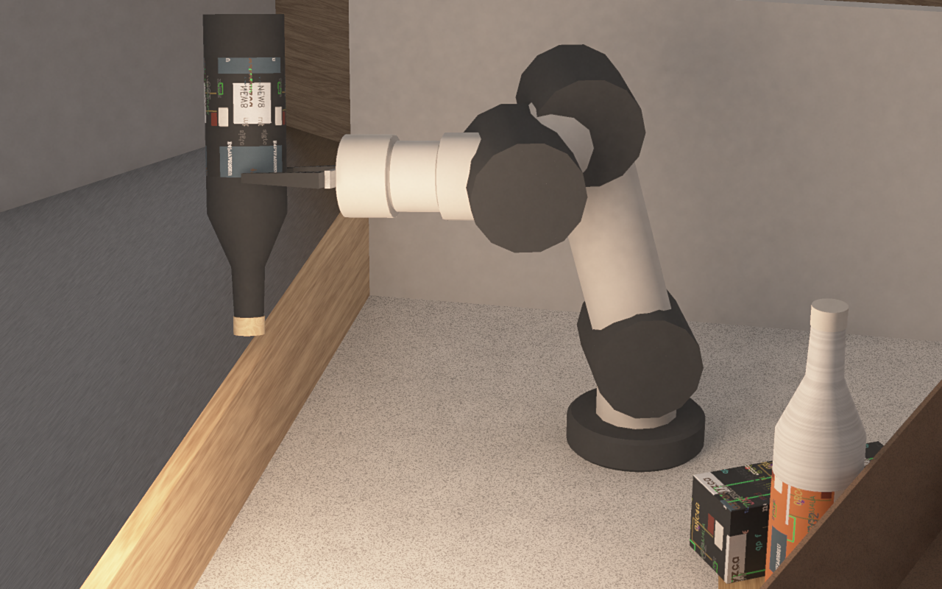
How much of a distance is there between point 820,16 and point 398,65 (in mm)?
468

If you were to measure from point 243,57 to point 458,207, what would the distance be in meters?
0.243

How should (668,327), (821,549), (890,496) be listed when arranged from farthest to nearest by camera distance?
1. (668,327)
2. (890,496)
3. (821,549)

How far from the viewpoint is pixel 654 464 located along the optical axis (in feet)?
7.272

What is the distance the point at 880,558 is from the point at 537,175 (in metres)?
0.449

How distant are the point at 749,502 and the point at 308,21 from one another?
4.004 metres

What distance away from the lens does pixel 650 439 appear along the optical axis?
2211 mm

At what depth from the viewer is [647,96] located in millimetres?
2474

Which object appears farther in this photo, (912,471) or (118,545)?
(912,471)

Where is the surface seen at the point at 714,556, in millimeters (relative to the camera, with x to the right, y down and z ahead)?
(220, 237, 2036)

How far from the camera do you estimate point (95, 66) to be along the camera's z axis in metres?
5.516

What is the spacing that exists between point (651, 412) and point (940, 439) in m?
0.298

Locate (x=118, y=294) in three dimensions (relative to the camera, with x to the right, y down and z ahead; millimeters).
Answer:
(-773, -1, 4957)

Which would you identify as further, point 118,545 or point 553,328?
point 553,328

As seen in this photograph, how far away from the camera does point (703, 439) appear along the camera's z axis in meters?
2.260

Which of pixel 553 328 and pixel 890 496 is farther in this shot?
pixel 553 328

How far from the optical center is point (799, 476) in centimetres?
186.6

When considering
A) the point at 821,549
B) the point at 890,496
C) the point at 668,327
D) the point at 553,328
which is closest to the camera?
the point at 821,549

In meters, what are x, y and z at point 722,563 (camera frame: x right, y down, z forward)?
(0.225, 0.241, 2.023)

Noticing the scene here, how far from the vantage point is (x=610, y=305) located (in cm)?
218.1

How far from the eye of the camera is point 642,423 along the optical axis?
87.80 inches

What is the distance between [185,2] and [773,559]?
13.148 ft

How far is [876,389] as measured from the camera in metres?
2.403
